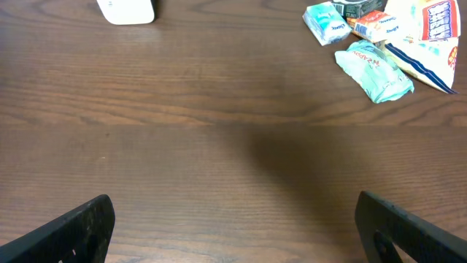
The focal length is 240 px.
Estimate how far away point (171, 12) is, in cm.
45.4
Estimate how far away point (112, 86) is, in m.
0.390
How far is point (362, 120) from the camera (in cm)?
36.2
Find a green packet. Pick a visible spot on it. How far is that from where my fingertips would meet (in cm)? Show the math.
Where the fingertips would meet: pixel (230, 217), depth ≈ 9.5 cm
Green packet: pixel (363, 61), depth ≈ 36.3 cm
Forward = object depth - fingertip depth = 36.3 - 9.5 = 26.8 cm
Right of the fingertips ≈ 20.5 cm
Down from the fingertips ≈ -14.1 cm
Distance = √(forward² + right² + down²) = √(26.8² + 20.5² + (-14.1)²) = 36.6 cm
